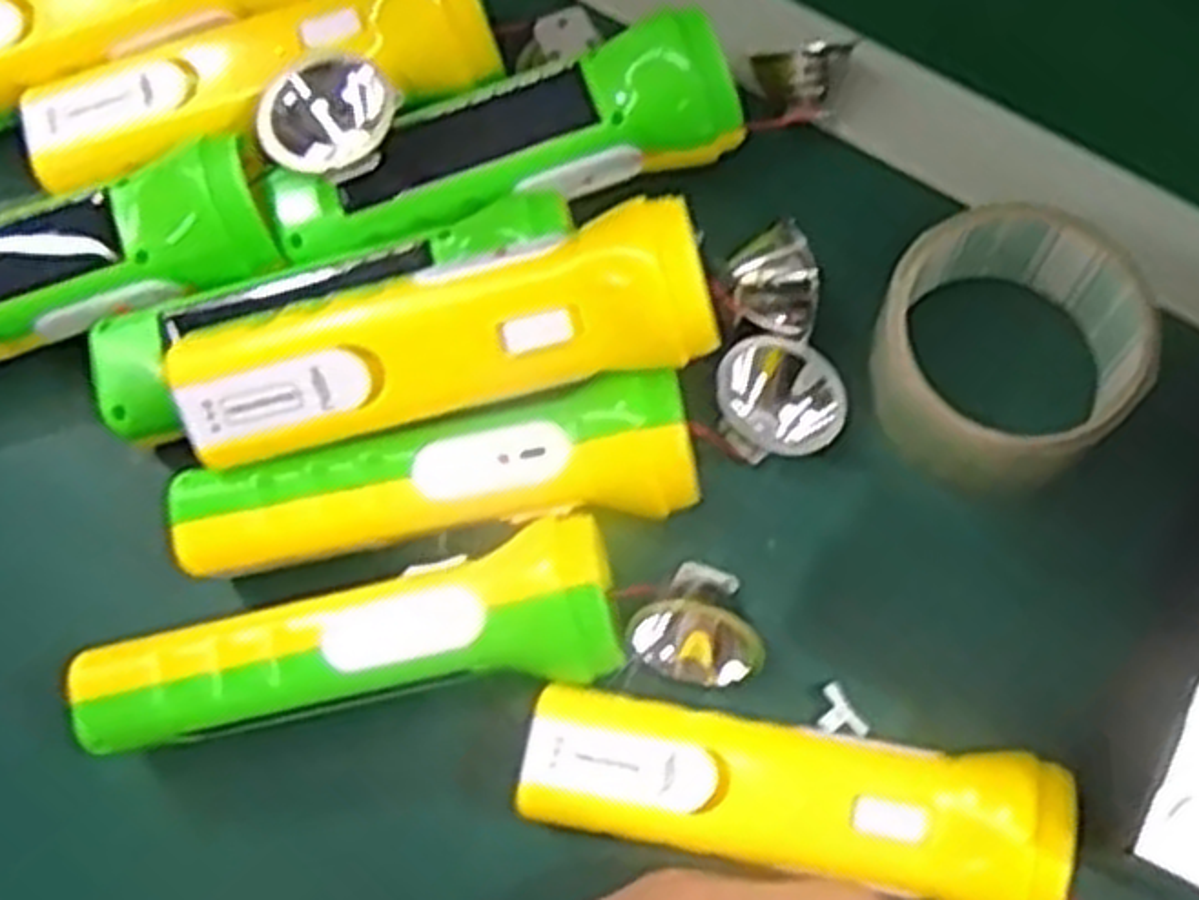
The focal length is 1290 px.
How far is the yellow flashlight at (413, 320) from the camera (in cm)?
39.7
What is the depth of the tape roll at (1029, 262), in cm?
43.3
